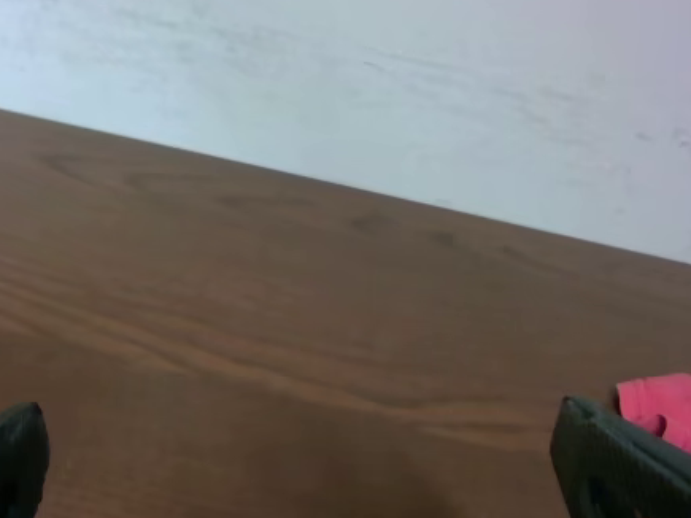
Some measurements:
Q1. Is the spot at pixel column 493, row 185 nearer to the camera than the spot at pixel column 424, row 482, or the other way round?
A1. the spot at pixel column 424, row 482

Q2. Is the spot at pixel column 497, row 110 nearer to the camera than the spot at pixel column 65, row 458, or the other way round?
A2. the spot at pixel column 65, row 458

Q3. Is the spot at pixel column 89, row 145 nearer to the camera than the spot at pixel column 617, row 412, or the other way round?
A3. the spot at pixel column 617, row 412

Q4. Camera distance of the spot at pixel column 618, row 178 in centimetres?
A4. 56.4 centimeters

Q5. Q: distance between the spot at pixel column 89, row 145 and the spot at pixel column 424, row 482 in centimetres?
A5. 49.1 centimeters

Q6. What distance is there between the spot at pixel column 618, row 178 and the spot at pixel column 493, row 185 in centimetres?
A6. 12.5 centimeters

Q7. Work out how far the spot at pixel column 65, row 458 is from the spot at pixel column 617, row 412. In centimetres, please.
A7. 35.7 centimeters

